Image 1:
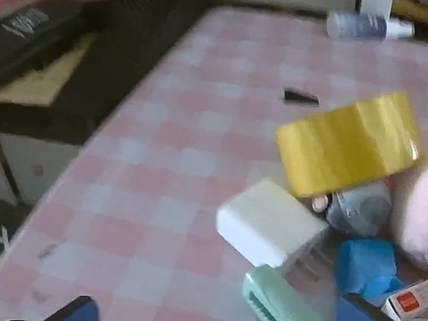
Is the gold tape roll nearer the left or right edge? Right.
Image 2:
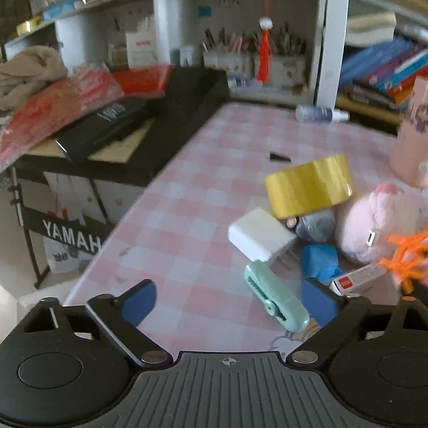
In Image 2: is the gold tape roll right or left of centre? Right.
